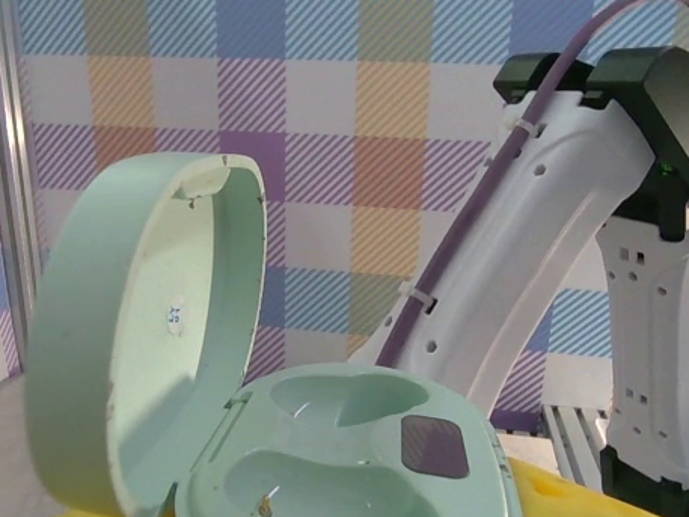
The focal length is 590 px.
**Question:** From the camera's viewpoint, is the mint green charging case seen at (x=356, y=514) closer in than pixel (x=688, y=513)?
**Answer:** Yes

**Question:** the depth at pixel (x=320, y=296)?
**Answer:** 80cm

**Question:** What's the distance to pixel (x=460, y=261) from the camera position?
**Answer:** 27cm

